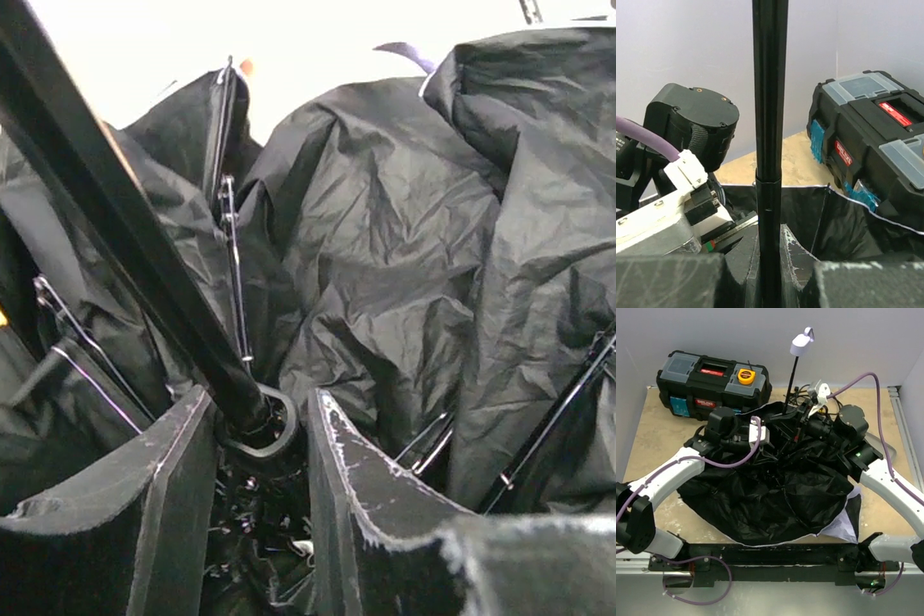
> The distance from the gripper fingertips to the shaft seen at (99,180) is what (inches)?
3
